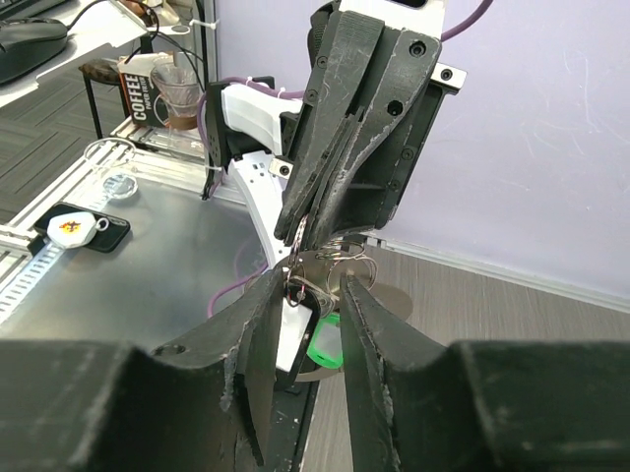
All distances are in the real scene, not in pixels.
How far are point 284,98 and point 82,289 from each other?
17.85 inches

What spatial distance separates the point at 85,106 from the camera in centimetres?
231.9

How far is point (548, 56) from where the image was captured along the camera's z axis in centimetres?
54.5

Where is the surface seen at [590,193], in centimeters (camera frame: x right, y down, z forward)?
(49.1, -7.6, 68.4)

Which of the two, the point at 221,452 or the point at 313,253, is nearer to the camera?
the point at 221,452

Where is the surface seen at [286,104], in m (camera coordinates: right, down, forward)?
(-0.031, -0.136, 0.398)

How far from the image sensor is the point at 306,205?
0.153 meters

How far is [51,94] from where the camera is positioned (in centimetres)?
235.0

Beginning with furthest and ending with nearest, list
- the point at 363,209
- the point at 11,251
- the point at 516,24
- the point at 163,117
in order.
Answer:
the point at 163,117 > the point at 11,251 > the point at 516,24 > the point at 363,209

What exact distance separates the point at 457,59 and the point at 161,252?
1.910 feet

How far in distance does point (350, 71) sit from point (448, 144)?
54.0cm

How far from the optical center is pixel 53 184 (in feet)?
2.509

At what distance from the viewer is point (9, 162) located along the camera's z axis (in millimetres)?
1902

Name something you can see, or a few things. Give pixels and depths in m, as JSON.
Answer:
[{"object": "key", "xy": [297, 293], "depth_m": 0.152}]

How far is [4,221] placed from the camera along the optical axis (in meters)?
1.661

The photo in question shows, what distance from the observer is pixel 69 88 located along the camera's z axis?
2.426m

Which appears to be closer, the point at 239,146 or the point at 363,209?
the point at 363,209

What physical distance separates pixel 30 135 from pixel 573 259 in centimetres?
252.2
